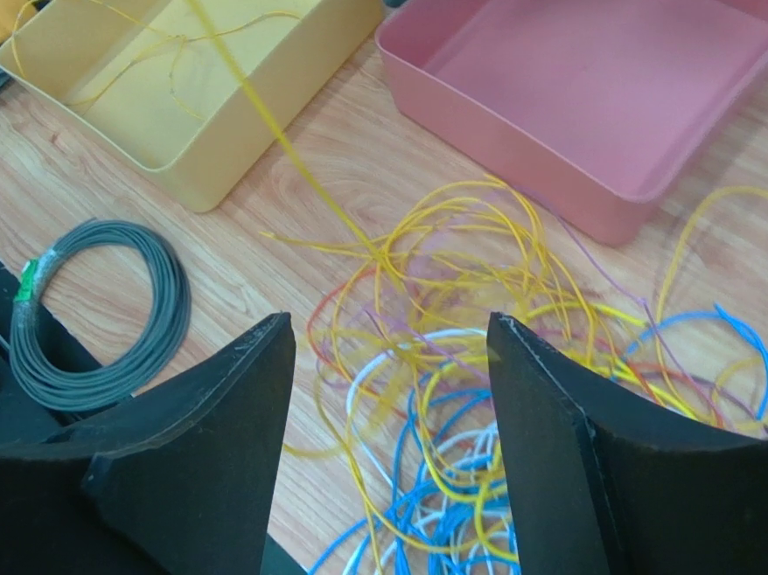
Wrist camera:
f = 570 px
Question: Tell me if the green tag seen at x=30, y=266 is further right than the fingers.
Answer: No.

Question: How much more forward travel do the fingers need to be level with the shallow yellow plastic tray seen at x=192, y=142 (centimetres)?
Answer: Around 17.7 centimetres.

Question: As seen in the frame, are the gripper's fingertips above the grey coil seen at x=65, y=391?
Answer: Yes.

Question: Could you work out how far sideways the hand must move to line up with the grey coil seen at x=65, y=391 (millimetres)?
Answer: Left: 191 millimetres.

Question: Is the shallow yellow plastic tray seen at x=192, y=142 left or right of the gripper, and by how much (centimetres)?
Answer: Left: 11.3 centimetres.

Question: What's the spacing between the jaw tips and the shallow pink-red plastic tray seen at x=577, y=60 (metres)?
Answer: Around 0.295 metres.

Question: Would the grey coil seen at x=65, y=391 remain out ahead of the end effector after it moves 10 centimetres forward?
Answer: No.

